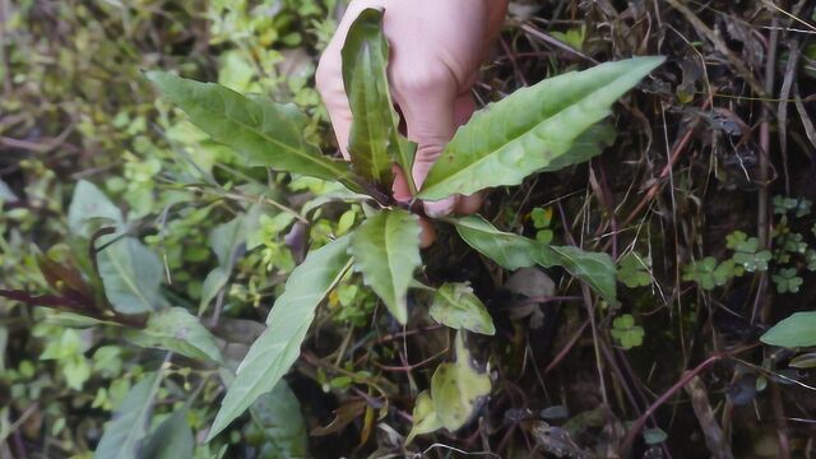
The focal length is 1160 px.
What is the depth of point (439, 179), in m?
0.481
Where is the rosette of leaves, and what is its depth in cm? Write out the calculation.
Pixel: (374, 158)
Opposite edges: (240, 365), (661, 63)
Apparent size = sqrt((661 - 240)^2 + (365 - 63)^2) = 518 px
Real size: about 20.9 cm
Distance from the camera = focal length * real size / apparent size = 1160 * 20.9 / 518 = 46.8 cm
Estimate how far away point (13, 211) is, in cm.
72.9
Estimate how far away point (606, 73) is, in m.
0.422
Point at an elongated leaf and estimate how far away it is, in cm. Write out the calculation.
Pixel: (532, 129)
Opposite edges: (420, 193), (662, 58)
Apparent size = sqrt((662 - 420)^2 + (193 - 58)^2) = 277 px
Real size: about 10.7 cm
Distance from the camera = focal length * real size / apparent size = 1160 * 10.7 / 277 = 44.8 cm
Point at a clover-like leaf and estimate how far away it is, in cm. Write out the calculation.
Pixel: (710, 273)
Opposite edges: (684, 274), (735, 270)
Apparent size = sqrt((735 - 684)^2 + (274 - 270)^2) = 51 px
Real size: about 2.5 cm
Distance from the camera = focal length * real size / apparent size = 1160 * 2.5 / 51 = 56.9 cm
